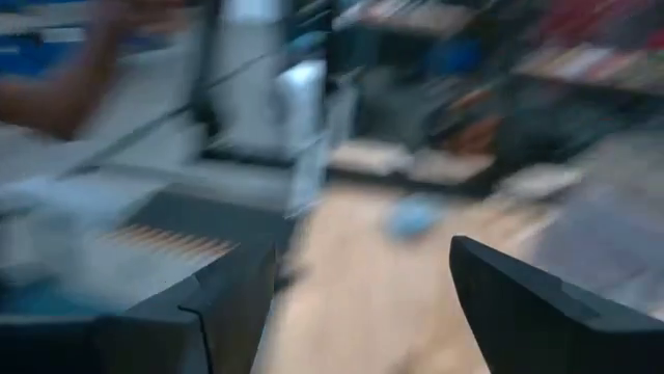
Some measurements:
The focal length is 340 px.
(1) Determine whether the point at 525,277 is positioned at a distance of less than 3cm from the camera.
Solution: No.
(2) Is the point at 517,252 further away from the camera than the point at 485,179?
Solution: No.
(3) What's farther from the viewpoint: the point at 202,70 or the point at 167,78?
Solution: point at 167,78
(4) Does the camera see the point at 4,293 at a greater distance than the point at 110,190?
Solution: No.
